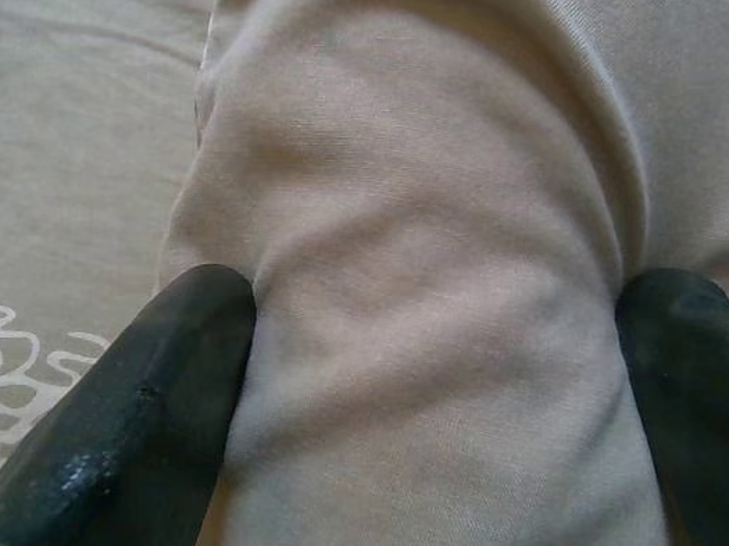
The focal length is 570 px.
Query: Where along the depth axis is the point at (395,57), counting from the camera?
Result: ~3.4 inches.
Query: What is the depth value of the point at (438,329)?
Result: ~3.0 inches.
Query: How far is the point at (392,389) from me, looking through this camera?
Result: ~3.1 inches.
Query: Now find how far the point at (395,57) is from the point at (381,514).
Result: ~2.6 inches.
Query: Give me the direct distance from the point at (153,432) to the point at (392,389).
Result: ~1.2 inches.
Query: From this vantage point, how far off is the point at (153,432)?
Result: ~2.5 inches.
